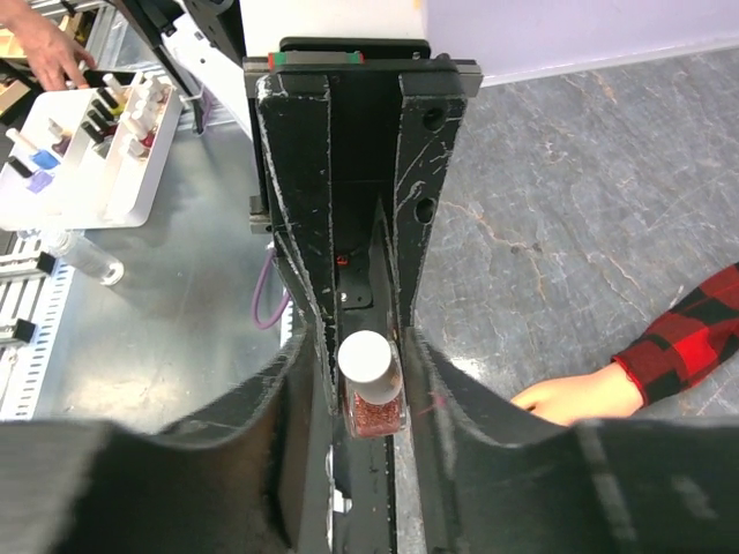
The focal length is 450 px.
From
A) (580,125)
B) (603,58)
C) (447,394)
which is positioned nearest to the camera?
(447,394)

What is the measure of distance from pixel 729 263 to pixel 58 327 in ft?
2.825

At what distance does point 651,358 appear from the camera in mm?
427

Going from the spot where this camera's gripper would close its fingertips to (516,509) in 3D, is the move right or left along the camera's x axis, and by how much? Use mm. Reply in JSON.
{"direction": "right", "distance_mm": 19}

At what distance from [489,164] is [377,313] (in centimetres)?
49.5

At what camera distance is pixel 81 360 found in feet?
1.993

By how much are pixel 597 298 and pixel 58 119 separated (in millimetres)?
862

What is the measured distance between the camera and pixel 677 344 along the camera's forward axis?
1.393 ft

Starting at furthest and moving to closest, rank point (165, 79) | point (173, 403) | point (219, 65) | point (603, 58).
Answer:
1. point (165, 79)
2. point (603, 58)
3. point (173, 403)
4. point (219, 65)

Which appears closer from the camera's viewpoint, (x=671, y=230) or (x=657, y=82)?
(x=671, y=230)

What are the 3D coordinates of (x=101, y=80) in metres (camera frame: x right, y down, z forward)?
(-0.477, -0.354, 0.800)

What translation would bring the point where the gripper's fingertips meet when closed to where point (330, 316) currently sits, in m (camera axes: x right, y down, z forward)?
(-0.012, -0.006, 0.018)

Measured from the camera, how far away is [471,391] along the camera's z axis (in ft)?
0.309

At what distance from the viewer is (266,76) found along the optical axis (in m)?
0.133

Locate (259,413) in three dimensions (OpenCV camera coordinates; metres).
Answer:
(-0.020, 0.025, 0.083)

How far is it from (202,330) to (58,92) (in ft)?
1.694

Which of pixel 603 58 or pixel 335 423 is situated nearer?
pixel 335 423

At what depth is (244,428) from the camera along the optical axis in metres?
0.074

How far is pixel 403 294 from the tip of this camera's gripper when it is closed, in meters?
0.030

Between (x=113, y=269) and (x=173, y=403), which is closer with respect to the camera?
(x=173, y=403)

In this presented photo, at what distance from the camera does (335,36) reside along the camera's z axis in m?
0.144

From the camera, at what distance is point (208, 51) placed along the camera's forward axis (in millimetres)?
439

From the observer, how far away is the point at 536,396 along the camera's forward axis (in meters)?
0.457

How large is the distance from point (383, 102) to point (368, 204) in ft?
0.171

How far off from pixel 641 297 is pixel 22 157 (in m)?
0.903

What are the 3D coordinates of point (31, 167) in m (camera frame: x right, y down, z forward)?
(-0.533, -0.175, 0.709)

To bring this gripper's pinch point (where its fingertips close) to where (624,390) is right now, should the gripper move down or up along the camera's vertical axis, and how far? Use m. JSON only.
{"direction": "down", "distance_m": 0.087}
